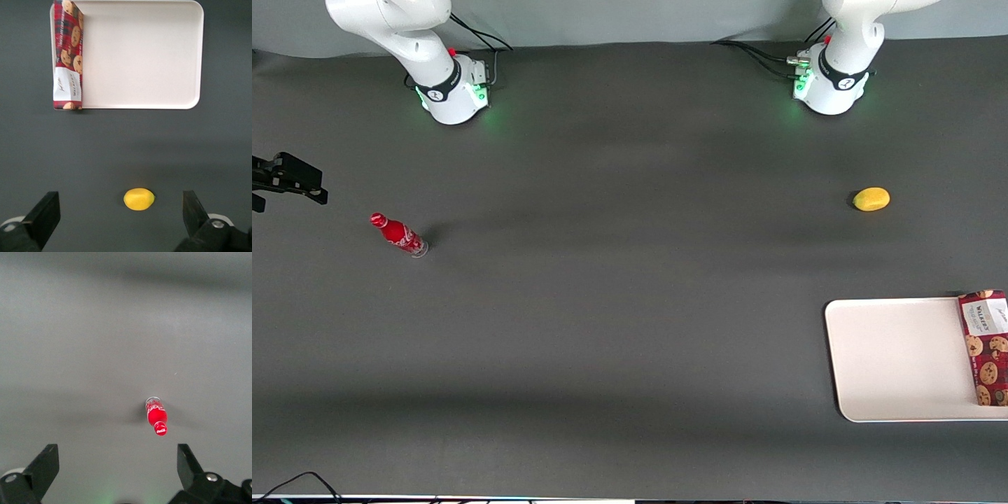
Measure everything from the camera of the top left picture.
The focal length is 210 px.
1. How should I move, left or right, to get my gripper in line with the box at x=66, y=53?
Left
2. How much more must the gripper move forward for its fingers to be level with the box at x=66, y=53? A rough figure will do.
34 cm
